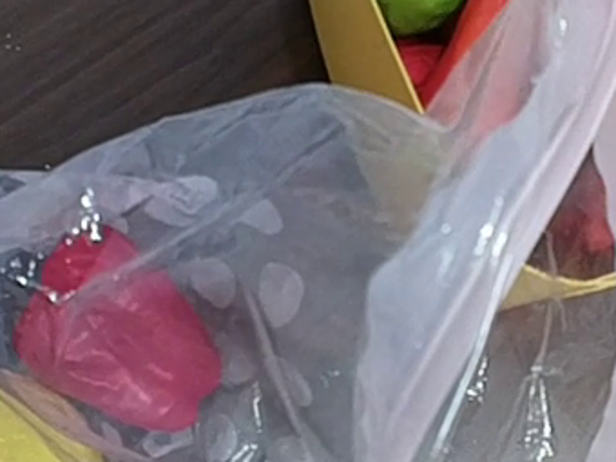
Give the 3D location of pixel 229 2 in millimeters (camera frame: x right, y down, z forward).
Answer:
(-53, -147, 375)

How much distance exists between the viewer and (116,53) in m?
0.348

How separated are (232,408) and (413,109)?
142 mm

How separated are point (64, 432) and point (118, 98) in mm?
190

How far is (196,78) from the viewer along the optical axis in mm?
351

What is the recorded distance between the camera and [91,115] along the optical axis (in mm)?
331

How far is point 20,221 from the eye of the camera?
0.283 meters

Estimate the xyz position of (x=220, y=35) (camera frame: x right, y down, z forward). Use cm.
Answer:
(-5.6, -12.1, 36.4)

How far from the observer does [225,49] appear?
1.185ft

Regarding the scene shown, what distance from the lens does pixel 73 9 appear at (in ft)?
1.165

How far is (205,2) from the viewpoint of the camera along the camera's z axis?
14.65 inches

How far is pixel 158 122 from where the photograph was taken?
327mm

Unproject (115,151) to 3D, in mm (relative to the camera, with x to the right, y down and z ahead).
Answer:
(-102, -42, 309)

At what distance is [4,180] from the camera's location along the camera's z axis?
301 mm
